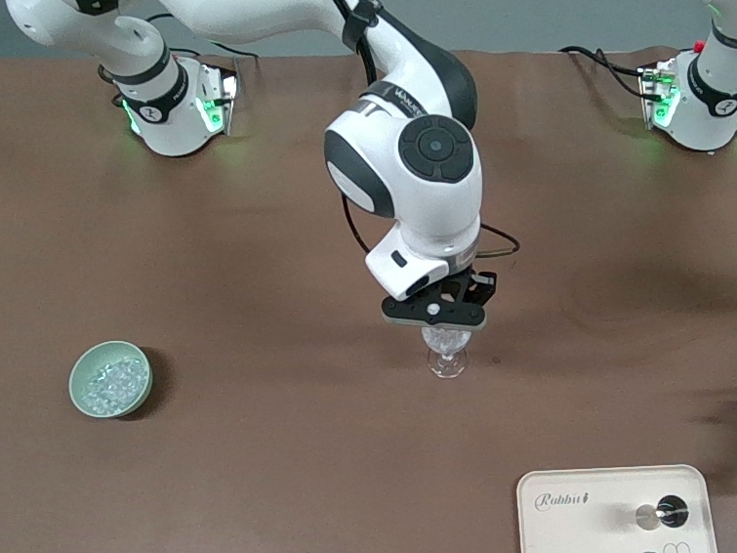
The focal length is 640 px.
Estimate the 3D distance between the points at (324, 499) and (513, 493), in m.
0.31
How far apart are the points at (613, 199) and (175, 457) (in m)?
0.93
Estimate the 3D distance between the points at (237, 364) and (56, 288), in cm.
38.9
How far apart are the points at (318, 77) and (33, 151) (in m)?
0.60
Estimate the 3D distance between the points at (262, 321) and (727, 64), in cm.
92.3
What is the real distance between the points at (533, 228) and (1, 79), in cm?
117.2
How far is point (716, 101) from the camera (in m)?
1.16
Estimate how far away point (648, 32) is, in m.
2.44
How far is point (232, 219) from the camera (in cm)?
124.1
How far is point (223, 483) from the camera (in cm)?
106.7
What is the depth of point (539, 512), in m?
1.03
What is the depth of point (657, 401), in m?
1.10
